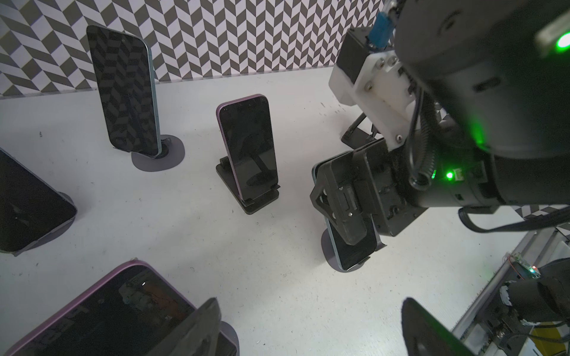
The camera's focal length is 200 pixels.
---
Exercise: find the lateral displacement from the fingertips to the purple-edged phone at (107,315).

126 mm left

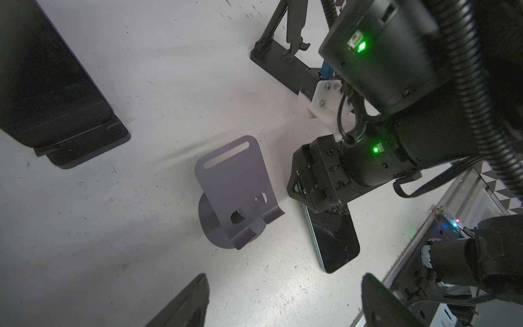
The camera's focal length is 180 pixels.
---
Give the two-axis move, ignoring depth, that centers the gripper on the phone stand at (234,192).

39 mm left; 4 mm up

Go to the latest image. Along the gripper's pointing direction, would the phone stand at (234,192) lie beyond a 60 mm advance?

Yes

